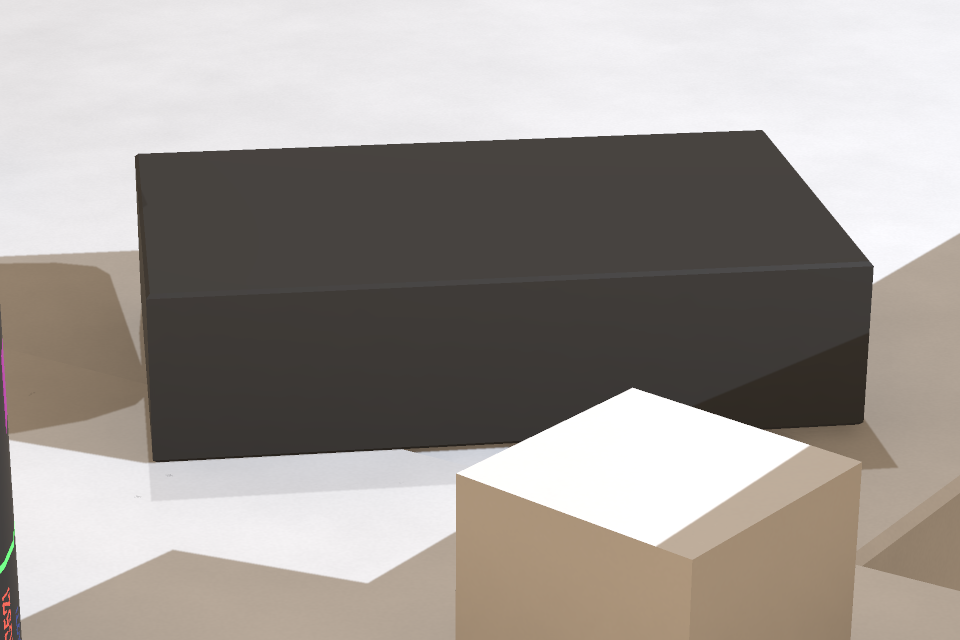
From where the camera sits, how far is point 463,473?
1.347ft

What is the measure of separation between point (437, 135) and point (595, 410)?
30.2cm

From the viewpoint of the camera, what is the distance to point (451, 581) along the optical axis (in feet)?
1.559

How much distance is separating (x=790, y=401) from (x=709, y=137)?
0.295ft

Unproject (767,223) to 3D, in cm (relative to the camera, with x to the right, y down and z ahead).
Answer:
(6.0, -2.0, 54.9)

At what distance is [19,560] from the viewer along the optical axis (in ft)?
1.581

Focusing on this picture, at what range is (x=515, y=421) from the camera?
52.9cm

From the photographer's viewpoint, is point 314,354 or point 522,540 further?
point 314,354

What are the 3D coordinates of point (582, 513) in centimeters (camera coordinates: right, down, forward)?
(1.5, 2.9, 39.7)

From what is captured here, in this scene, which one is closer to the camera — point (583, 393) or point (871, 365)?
point (583, 393)

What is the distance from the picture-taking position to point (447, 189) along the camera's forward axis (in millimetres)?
568

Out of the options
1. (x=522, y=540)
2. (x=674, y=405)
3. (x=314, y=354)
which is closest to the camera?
(x=522, y=540)

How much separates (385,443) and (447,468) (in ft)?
0.048

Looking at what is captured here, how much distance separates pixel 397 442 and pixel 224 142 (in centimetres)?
21.3

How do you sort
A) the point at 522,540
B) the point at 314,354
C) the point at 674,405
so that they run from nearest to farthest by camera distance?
the point at 522,540 < the point at 674,405 < the point at 314,354

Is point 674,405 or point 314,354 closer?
point 674,405

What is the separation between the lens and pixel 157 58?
31.37 inches

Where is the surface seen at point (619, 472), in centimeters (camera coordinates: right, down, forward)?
(2.2, 2.4, 41.1)

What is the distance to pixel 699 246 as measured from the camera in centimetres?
53.6

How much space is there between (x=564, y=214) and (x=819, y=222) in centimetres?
5.3

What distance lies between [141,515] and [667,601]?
0.144 meters

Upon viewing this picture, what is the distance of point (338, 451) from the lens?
0.526 m

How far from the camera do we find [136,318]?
23.54 inches
